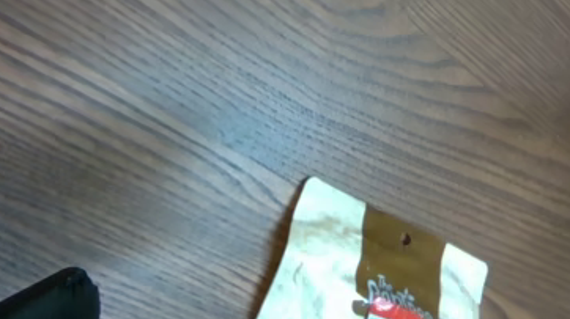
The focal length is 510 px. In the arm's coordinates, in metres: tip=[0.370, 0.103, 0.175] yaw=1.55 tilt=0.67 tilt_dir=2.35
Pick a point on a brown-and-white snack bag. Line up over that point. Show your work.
Brown-and-white snack bag: pixel (362, 256)
Where the gripper would land: (180, 182)
Gap right in the picture ≈ 0.098 m
Gap up in the picture ≈ -0.045 m
Picture right, in the arm's axes = (cos(yaw), sin(yaw)) = (cos(1.55), sin(1.55)) = (0.021, 1.000)
Picture up, in the arm's axes = (-sin(yaw), cos(yaw)) = (-1.000, 0.021)
Move = gap right × picture right + gap up × picture up = 0.098 × (0.021, 1.000) + (-0.045) × (-1.000, 0.021) = (0.047, 0.097) m
Target = tip + move = (0.370, 0.103) + (0.047, 0.097) = (0.417, 0.200) m
Distance to move = √(0.047² + 0.097²) = 0.108 m
Lined up before the move (within 0.02 m)? 0.108 ≥ 0.02, so no
